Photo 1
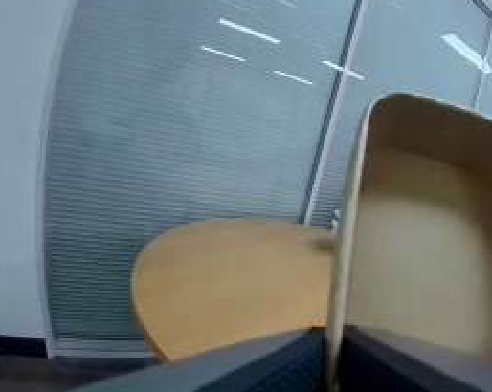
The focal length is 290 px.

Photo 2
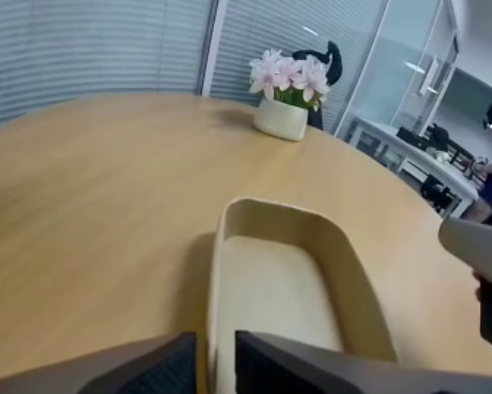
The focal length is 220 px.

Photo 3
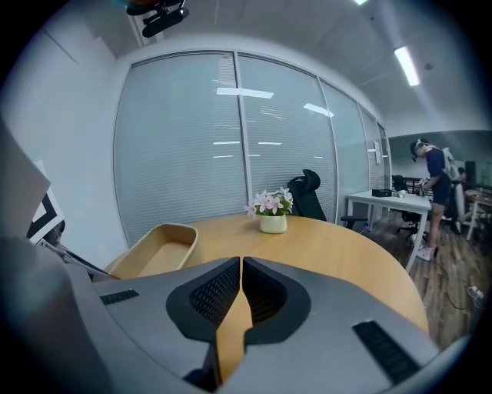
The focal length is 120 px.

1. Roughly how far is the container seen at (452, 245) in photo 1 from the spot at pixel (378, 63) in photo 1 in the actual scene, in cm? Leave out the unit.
135.4
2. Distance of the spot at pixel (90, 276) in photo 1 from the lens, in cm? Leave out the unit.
116.0
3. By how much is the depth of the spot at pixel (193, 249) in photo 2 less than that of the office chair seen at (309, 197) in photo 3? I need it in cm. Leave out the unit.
67.7
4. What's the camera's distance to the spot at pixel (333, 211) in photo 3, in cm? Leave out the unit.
120.2
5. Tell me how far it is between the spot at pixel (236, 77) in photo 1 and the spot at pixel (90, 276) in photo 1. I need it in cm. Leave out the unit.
97.5
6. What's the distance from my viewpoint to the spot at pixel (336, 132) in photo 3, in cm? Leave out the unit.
108.7
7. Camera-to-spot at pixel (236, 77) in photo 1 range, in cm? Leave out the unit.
108.2
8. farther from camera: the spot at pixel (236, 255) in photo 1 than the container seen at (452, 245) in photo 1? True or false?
True.
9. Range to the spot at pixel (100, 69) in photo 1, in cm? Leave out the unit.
96.1
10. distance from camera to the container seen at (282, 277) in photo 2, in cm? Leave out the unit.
15.7
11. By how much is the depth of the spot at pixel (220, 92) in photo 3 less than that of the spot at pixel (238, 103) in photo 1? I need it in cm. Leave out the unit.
37.6
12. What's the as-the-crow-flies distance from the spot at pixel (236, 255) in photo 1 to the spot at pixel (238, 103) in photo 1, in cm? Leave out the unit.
59.7
